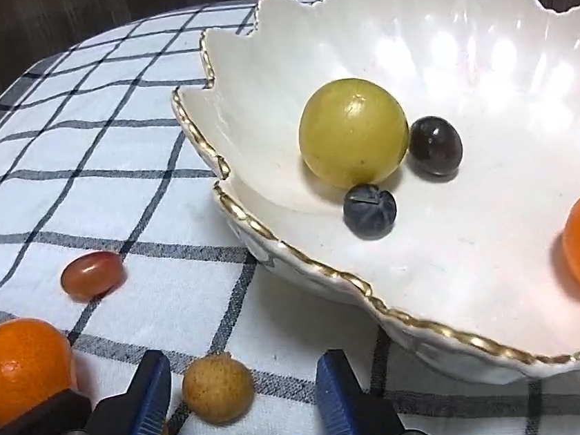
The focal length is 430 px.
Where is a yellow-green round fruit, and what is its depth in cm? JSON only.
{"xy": [353, 132], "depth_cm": 15.9}
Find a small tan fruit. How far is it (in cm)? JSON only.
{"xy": [218, 387], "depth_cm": 12.6}
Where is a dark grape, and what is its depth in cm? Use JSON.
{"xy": [436, 146], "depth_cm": 17.1}
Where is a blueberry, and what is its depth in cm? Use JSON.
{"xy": [369, 213], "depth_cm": 16.1}
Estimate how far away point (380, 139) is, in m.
0.16
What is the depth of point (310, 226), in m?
0.17
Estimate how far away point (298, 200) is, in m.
0.18
